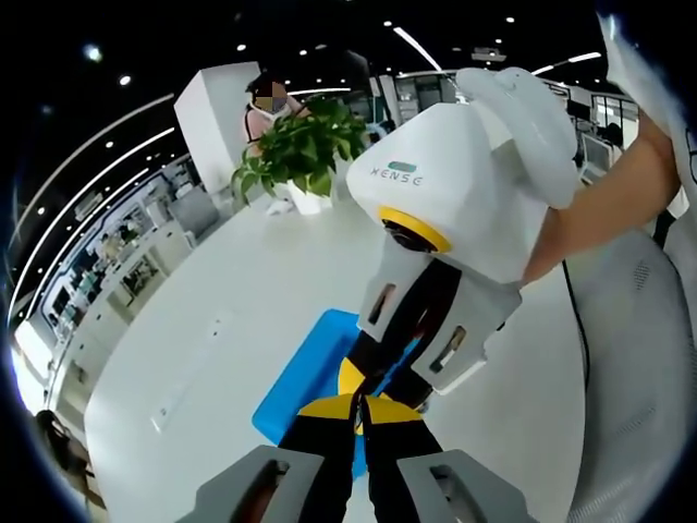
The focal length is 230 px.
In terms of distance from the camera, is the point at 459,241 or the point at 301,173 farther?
the point at 301,173

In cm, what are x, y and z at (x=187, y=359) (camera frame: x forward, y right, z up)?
(34.9, -35.0, -15.6)

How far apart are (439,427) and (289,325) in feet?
0.89

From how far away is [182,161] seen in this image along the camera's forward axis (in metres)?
3.26

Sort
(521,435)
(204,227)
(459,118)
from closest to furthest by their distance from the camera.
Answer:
(459,118), (521,435), (204,227)

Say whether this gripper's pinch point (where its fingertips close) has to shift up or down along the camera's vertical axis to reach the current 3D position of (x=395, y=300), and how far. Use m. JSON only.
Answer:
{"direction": "up", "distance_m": 0.048}

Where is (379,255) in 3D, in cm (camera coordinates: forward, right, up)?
(44.0, 3.5, 5.0)

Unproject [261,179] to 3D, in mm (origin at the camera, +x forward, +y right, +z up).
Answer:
(551, -275, 283)

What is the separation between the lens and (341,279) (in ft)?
1.36

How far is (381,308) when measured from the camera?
0.14 metres

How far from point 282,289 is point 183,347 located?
0.892ft

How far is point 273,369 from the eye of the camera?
0.991 feet

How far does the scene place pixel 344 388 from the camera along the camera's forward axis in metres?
0.15

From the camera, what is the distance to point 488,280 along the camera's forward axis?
0.10 meters

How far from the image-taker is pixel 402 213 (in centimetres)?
6.7

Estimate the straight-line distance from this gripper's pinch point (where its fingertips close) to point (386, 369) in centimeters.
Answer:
2.9

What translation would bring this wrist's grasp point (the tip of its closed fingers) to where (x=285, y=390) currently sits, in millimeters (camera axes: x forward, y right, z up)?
(115, -89, -65)

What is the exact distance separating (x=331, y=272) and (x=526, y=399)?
14.93 inches

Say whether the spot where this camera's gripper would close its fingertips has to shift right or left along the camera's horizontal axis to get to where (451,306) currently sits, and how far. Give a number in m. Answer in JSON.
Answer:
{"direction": "right", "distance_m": 0.043}

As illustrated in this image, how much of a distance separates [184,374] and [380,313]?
429mm

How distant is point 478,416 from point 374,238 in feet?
1.29

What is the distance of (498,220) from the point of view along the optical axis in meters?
0.06

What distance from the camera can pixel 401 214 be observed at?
0.219 ft

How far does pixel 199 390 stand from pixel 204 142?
3332mm

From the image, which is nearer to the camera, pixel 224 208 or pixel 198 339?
pixel 198 339

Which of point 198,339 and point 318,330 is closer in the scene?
point 318,330

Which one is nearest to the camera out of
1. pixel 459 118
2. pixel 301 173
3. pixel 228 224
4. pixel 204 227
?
pixel 459 118
